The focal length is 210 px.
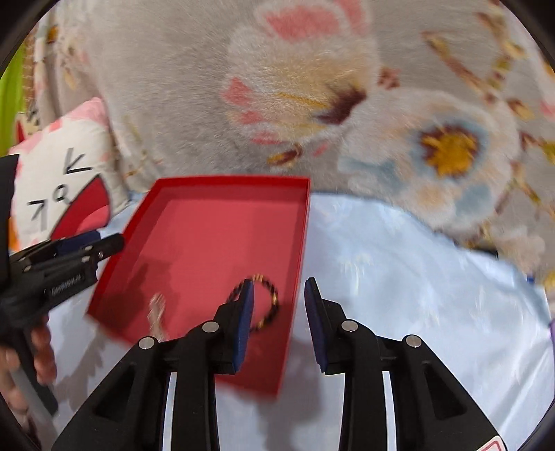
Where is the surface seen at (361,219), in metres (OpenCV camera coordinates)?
(0.102, -0.017, 0.252)

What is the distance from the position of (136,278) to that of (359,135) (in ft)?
1.100

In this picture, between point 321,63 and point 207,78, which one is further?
point 207,78

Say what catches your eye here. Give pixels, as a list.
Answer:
- tray (302,222)
- bracelet (274,302)

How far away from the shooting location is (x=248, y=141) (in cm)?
26.0

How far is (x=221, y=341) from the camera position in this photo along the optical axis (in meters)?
0.071

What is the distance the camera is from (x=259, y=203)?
30.7cm

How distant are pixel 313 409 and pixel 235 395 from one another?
0.075m

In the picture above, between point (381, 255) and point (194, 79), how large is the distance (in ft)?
1.014

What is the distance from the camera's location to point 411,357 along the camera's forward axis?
56 mm

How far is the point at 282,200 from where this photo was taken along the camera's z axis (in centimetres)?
29.7

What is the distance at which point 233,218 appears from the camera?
0.972 ft

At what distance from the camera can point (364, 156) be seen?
21.8 centimetres

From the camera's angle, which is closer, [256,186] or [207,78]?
[207,78]

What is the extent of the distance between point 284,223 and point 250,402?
0.216m

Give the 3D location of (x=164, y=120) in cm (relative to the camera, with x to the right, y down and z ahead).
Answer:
(-17.8, -17.7, 26.8)

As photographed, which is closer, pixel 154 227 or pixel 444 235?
pixel 444 235

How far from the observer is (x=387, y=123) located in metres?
0.172
